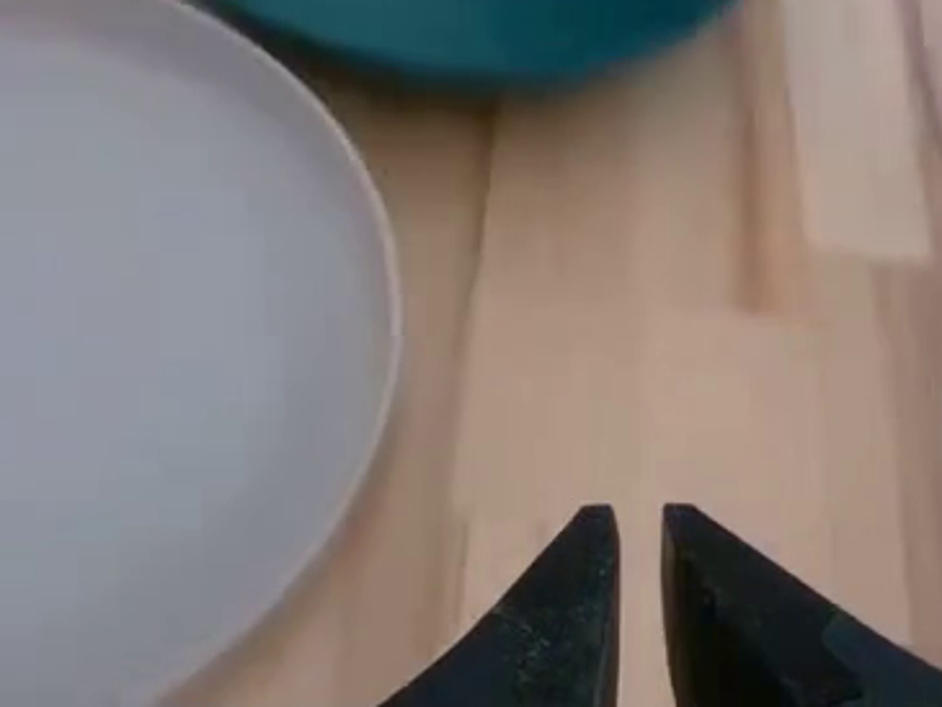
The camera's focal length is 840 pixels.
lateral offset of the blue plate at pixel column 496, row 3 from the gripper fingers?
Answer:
Left: 33mm
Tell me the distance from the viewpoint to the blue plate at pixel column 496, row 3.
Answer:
Approx. 258mm
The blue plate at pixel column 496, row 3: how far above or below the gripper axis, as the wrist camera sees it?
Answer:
Up: 77mm
